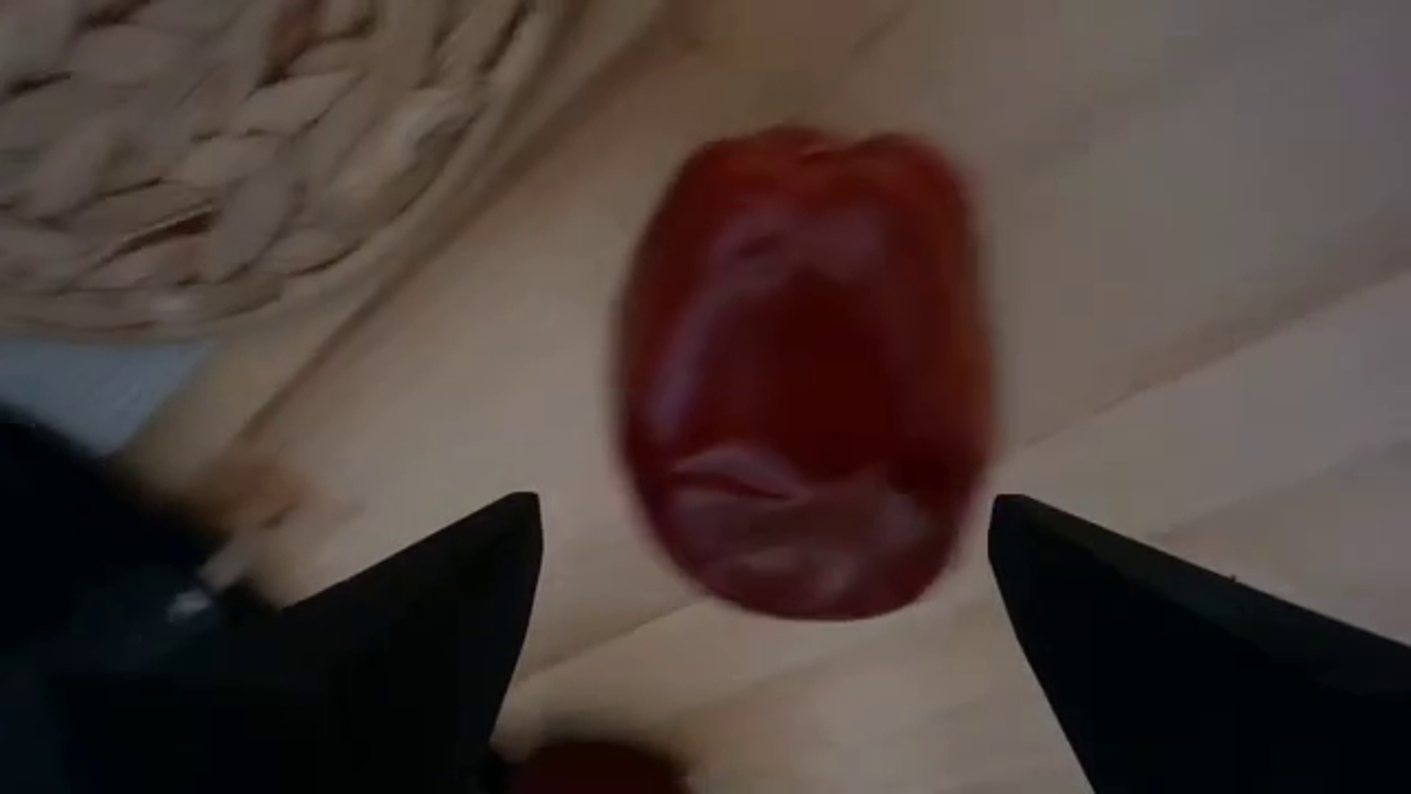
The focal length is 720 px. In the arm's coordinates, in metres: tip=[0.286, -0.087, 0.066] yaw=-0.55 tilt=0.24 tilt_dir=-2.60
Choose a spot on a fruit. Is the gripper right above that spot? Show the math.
Fruit: at (805, 365)
Going straight down, the gripper lands at: (777, 498)
Offset right in the picture ≈ 0.003 m
Offset up in the picture ≈ 0.020 m
Picture right, in the arm's axes = (cos(yaw), sin(yaw)) = (cos(-0.55), sin(-0.55)) = (0.853, -0.523)
Picture up, in the arm's axes = (-sin(yaw), cos(yaw)) = (0.523, 0.853)
Move = offset right × picture right + offset up × picture up = 0.003 × (0.853, -0.523) + 0.020 × (0.523, 0.853) = (0.013, 0.015) m
Target = tip + move = (0.286, -0.087) + (0.013, 0.015) = (0.299, -0.072) m
Length of the move = √(0.013² + 0.015²) = 0.01985 m
Lined up (within 0.02 m)? 0.01985 < 0.02, so yes
